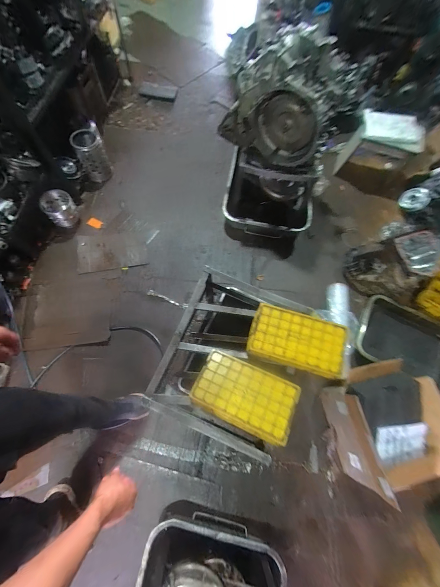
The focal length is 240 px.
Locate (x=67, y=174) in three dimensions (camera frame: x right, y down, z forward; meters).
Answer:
(-1.031, -0.802, 1.629)

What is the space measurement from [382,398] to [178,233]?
1.32m

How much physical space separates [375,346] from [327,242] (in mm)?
677

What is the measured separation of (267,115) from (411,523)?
194.9 cm

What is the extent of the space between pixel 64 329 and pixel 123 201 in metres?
0.97

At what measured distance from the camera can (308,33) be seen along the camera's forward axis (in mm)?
1062

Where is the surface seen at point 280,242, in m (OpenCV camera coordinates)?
(0.383, -0.318, 1.521)

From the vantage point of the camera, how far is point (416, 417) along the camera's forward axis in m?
0.94

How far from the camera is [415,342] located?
1.25 m

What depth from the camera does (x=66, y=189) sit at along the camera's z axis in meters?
1.61

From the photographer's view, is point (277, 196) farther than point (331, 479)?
Yes

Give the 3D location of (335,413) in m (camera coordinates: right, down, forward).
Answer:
(0.549, 0.572, 1.152)

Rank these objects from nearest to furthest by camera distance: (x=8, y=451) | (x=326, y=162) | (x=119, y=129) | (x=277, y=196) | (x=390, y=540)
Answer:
(x=8, y=451), (x=390, y=540), (x=277, y=196), (x=326, y=162), (x=119, y=129)

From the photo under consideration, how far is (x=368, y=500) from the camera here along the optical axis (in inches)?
40.74

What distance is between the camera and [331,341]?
0.90 m

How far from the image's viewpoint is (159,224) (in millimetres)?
1535

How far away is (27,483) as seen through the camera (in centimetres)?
97.5

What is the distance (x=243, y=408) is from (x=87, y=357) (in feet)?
2.82

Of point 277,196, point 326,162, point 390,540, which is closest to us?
point 390,540

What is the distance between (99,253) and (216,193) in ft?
2.84

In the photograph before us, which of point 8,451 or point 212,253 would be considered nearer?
point 8,451

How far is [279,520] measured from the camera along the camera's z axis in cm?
100.6

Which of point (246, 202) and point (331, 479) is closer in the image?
point (331, 479)
